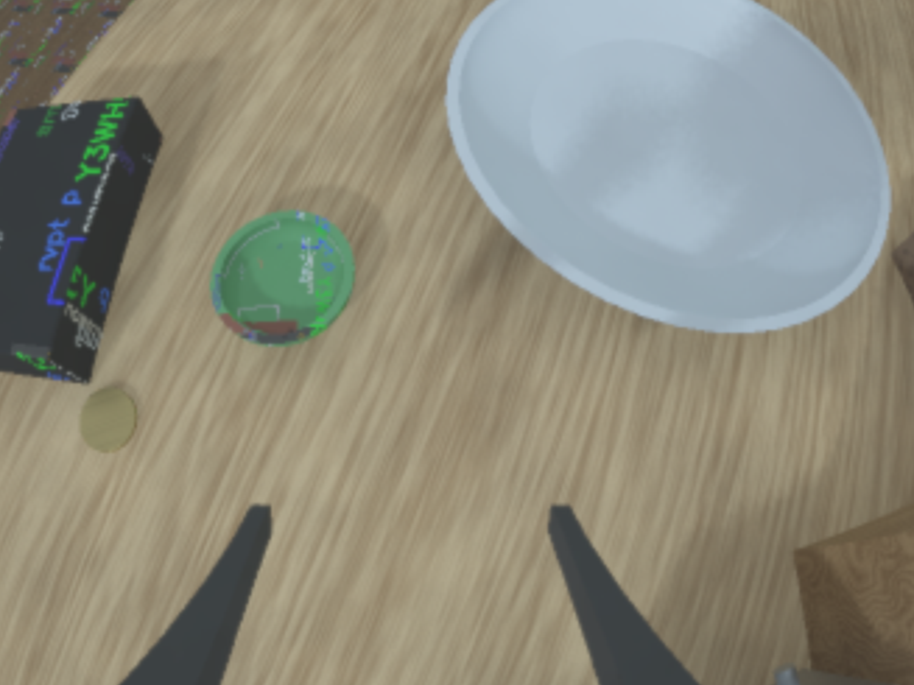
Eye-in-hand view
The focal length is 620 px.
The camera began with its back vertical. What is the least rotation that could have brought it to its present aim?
69 deg
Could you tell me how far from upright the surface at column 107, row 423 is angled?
90 deg
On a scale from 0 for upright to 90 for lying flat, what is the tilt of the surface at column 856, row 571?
0 deg
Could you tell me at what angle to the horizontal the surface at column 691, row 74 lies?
0 deg
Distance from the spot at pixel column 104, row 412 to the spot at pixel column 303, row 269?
3.4 inches
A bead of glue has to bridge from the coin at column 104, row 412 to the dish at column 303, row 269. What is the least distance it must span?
1.7 inches
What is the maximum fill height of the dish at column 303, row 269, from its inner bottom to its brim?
0.3 inches
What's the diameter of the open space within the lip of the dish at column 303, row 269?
1.7 inches
